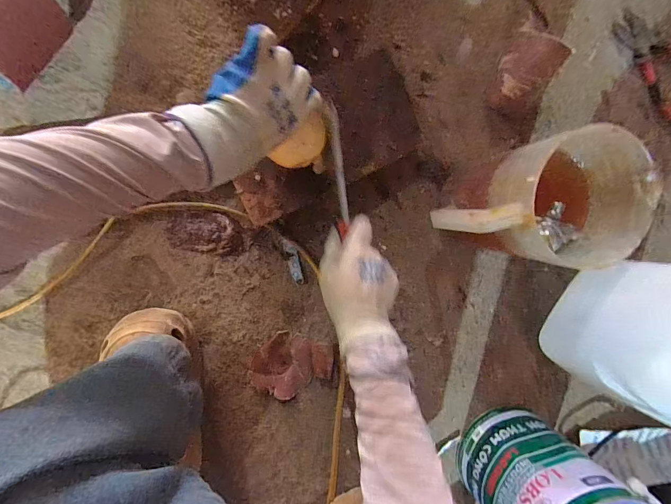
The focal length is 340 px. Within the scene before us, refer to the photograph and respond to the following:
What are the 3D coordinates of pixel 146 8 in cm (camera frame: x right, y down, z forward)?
(-24.3, -31.3, 44.1)

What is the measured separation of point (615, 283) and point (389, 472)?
1.330 ft

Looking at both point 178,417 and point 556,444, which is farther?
point 556,444

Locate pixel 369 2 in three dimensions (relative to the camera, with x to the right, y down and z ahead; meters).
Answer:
(0.048, -0.350, 0.483)

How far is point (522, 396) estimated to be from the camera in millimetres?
556

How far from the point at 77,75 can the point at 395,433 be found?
1.851 feet

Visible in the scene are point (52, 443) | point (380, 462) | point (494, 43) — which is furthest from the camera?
point (494, 43)

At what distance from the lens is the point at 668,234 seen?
1.903 ft

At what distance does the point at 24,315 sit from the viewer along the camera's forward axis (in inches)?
18.19

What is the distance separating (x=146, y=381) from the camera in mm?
295

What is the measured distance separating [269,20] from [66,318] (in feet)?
1.616

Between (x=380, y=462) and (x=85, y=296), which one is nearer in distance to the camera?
(x=380, y=462)

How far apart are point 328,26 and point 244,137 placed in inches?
11.38

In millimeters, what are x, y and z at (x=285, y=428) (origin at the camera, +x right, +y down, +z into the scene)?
(-74, 264, 513)

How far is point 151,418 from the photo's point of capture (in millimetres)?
282

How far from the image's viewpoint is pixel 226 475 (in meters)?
0.511

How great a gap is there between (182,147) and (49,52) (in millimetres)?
305

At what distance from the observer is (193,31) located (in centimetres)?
45.5

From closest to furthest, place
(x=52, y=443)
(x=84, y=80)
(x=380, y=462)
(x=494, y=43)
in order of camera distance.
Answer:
1. (x=52, y=443)
2. (x=380, y=462)
3. (x=84, y=80)
4. (x=494, y=43)

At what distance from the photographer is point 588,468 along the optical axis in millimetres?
419

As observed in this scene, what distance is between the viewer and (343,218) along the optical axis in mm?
403

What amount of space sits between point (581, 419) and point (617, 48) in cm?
60.8

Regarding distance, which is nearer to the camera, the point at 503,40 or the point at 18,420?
the point at 18,420
